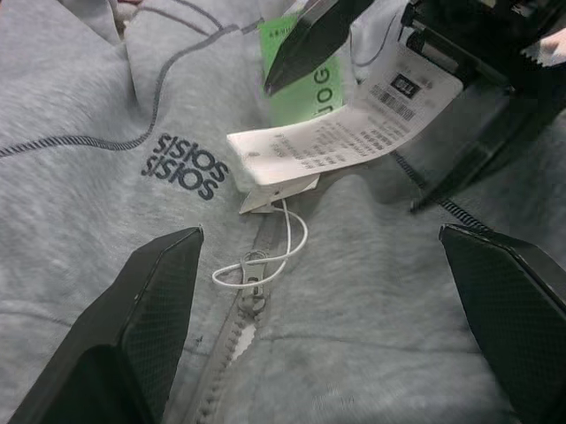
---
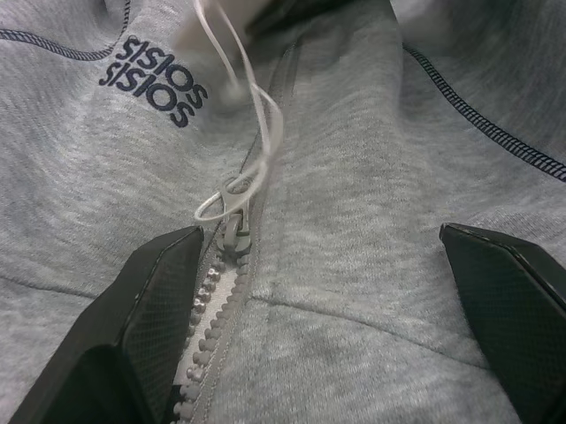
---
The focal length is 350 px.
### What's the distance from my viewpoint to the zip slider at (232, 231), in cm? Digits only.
10.3

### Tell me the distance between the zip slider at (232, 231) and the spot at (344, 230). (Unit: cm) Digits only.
3.3

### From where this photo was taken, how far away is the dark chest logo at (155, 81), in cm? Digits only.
12.0

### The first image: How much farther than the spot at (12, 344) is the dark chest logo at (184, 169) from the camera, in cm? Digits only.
6.2

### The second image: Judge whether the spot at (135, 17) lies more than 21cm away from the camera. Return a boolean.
false

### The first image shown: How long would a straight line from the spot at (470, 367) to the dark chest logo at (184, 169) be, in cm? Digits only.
12.3

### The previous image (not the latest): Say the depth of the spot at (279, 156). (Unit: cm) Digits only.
14.9

